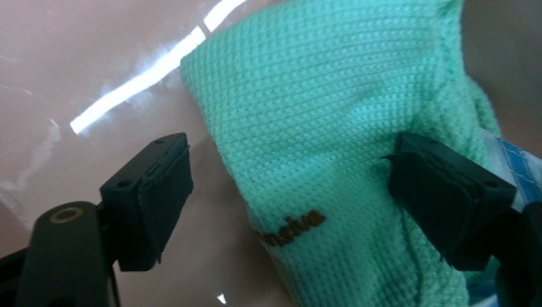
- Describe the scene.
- A mint-green knitted cloth with a dark brown mark lies on a shiny, pinkish-brown surface. Two black gripper fingers reach in from the left and right, with the right one against the cloth. Bright streaks of light reflect off the surface at the upper left.
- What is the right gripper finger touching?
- The green cloth
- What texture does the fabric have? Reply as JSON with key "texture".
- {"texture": "knitted"}
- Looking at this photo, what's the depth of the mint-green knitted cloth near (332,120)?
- Looks like 3.3 in.
